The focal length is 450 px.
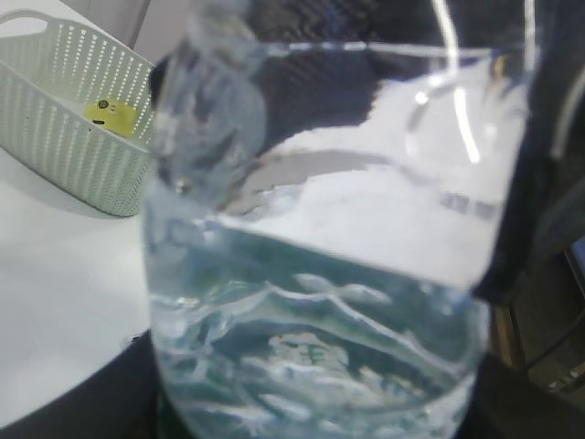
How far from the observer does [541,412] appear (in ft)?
0.22

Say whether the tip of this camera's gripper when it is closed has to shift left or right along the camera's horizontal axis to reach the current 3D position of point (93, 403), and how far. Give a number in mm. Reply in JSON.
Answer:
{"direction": "left", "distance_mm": 33}

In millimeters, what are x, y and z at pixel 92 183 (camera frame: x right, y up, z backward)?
(-180, 20, -405)

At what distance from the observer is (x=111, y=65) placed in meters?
0.51

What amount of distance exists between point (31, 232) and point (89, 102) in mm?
209

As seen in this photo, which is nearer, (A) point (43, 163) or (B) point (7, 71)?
(B) point (7, 71)

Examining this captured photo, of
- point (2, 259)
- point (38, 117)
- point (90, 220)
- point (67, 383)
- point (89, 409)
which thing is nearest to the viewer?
point (89, 409)

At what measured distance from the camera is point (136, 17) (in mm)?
1649

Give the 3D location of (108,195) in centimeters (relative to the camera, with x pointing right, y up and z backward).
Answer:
(-16.9, 0.9, -41.2)

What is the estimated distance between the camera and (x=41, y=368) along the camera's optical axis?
0.30 metres

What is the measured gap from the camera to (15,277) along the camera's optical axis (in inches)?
13.39

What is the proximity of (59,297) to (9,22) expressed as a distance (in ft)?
0.92

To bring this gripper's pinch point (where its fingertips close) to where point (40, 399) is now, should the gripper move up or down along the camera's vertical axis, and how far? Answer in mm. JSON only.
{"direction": "down", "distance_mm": 92}

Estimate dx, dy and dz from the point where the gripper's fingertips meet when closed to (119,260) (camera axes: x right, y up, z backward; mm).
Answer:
(-156, -17, -279)

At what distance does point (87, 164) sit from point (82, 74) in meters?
0.17

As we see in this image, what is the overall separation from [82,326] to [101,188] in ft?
0.42

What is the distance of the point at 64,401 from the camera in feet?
0.23

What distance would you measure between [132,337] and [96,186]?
0.464ft

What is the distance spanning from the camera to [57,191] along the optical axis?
1.384ft

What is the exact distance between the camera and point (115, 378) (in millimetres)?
78

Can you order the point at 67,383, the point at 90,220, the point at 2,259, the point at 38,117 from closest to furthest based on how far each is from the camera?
1. the point at 67,383
2. the point at 2,259
3. the point at 38,117
4. the point at 90,220

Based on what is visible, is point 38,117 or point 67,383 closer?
point 67,383

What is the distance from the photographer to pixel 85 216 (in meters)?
0.42

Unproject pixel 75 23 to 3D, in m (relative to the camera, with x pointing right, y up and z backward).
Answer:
(-0.232, 0.194, -0.484)

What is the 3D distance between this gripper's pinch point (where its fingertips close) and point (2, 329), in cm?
27.9

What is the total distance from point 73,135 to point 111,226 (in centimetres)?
9.0

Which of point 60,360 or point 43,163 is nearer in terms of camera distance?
point 60,360
